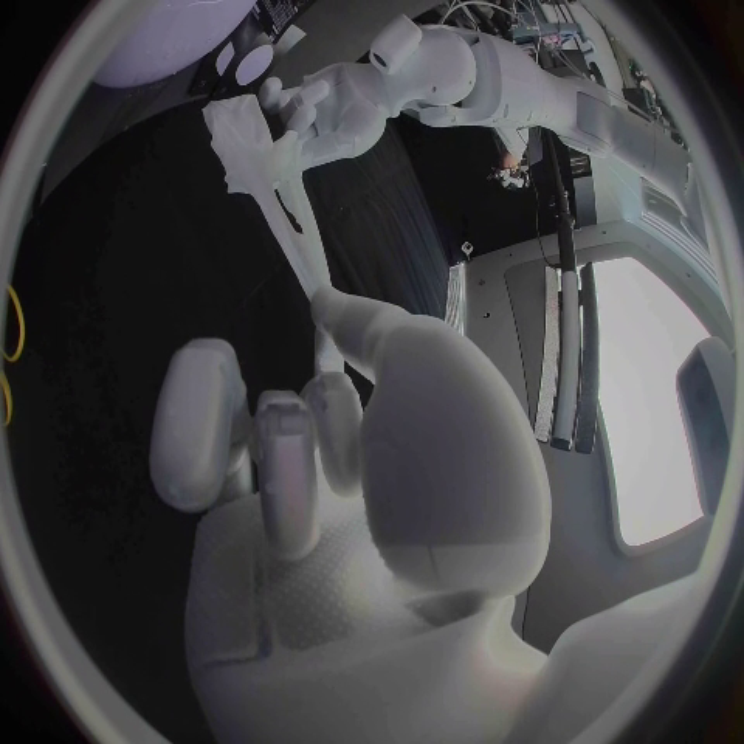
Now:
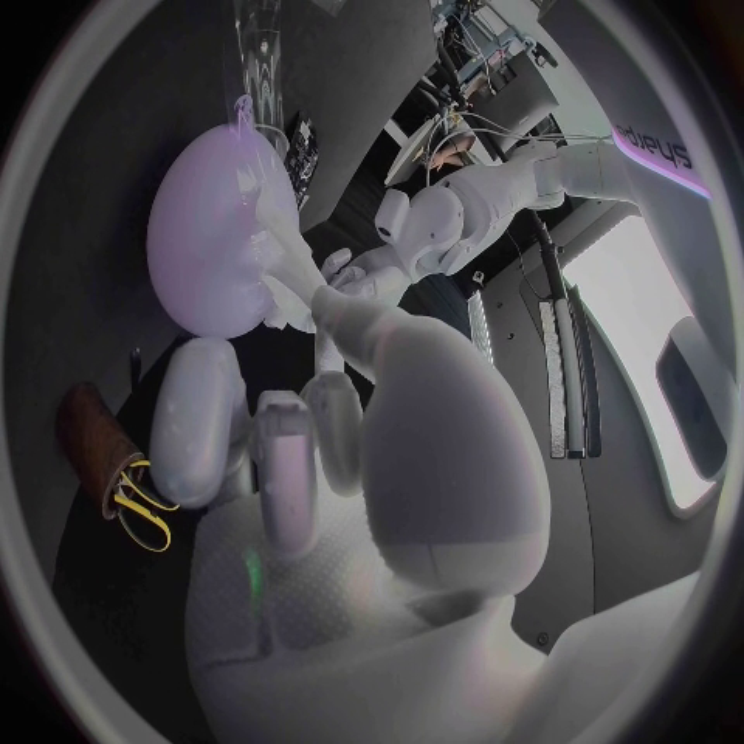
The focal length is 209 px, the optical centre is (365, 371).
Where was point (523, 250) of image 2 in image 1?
[517, 241]
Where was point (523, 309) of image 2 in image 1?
[504, 293]
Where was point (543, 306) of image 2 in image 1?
[548, 271]
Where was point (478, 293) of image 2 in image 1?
[462, 264]
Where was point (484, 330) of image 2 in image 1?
[462, 303]
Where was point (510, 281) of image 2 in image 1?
[497, 264]
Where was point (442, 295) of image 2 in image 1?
[426, 249]
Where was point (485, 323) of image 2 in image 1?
[465, 296]
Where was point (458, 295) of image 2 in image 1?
[442, 259]
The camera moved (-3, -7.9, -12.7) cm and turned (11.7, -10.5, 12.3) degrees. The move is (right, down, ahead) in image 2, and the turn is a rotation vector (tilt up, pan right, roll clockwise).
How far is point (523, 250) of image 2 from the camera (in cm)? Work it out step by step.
Same point in image 1: (517, 241)
Lens distortion: too large to triangulate
Depth ~ 209.9 cm
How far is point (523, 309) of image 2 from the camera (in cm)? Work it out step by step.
Same point in image 1: (504, 293)
Lens distortion: too large to triangulate
Depth ~ 183.1 cm
